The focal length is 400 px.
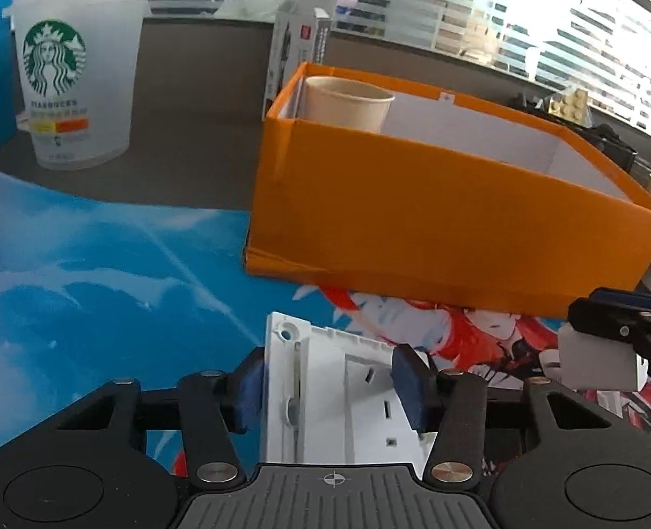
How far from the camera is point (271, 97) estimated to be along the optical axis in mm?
461

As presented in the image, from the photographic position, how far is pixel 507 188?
19.8 centimetres

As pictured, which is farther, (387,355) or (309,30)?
(309,30)

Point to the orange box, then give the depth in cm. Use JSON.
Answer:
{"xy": [443, 210], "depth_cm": 21.0}

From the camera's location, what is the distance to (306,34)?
0.38 meters

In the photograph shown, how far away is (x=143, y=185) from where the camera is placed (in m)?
0.32

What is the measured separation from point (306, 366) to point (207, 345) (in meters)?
0.08

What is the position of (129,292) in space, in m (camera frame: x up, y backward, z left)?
(-0.017, -0.216, 0.115)

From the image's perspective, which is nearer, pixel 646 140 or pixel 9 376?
pixel 9 376

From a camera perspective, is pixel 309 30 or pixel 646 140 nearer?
pixel 309 30

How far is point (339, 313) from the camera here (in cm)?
23.4

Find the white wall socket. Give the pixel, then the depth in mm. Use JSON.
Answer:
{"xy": [335, 398], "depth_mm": 129}

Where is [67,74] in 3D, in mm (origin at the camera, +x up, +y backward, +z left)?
(163, -265, 225)

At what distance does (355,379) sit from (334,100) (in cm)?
22.5

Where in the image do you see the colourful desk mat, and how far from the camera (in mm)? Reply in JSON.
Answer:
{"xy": [67, 296], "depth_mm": 203}

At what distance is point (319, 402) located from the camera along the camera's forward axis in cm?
12.6

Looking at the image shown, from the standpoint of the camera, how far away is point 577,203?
0.654 ft

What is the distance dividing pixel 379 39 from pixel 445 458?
0.49 m

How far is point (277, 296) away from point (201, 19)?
0.40 m

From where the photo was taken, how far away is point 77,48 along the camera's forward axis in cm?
25.4
